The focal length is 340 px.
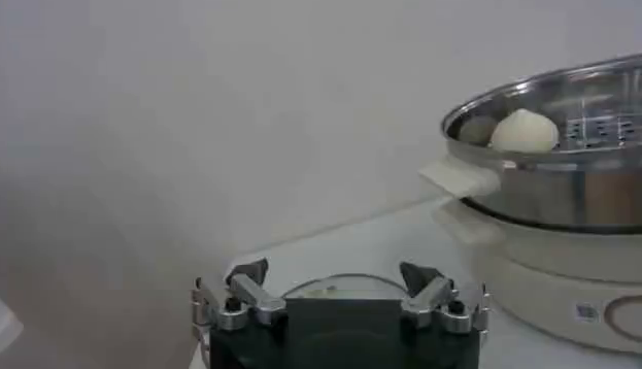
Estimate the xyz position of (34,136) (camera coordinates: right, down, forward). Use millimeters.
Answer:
(-566, -95, 662)

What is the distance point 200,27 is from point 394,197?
19.14 inches

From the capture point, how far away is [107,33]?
593 mm

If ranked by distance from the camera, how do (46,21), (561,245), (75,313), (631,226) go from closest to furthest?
(631,226), (561,245), (46,21), (75,313)

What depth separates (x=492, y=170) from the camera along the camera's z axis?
12.41 inches

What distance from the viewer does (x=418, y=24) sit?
583 millimetres

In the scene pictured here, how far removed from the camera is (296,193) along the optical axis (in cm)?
70.6

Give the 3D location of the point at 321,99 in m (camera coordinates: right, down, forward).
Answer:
(0.000, -0.158, 0.633)

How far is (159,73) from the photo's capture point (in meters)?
0.618

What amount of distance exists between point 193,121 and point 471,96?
0.526m

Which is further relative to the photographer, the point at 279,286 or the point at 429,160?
the point at 429,160

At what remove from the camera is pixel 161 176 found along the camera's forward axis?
0.695m

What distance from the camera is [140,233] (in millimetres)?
747

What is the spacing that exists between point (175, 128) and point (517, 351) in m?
0.641

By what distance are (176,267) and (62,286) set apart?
29.2 centimetres

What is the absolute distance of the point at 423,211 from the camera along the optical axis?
0.671 meters

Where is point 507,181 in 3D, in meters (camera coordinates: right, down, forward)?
(0.168, -0.002, 0.306)

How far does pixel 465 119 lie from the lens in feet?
1.481

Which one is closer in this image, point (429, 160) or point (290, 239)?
point (429, 160)

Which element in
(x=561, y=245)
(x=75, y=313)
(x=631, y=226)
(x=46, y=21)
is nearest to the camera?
(x=631, y=226)

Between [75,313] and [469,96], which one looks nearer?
[469,96]

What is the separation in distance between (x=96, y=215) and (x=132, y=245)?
99mm

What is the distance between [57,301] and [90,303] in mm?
80
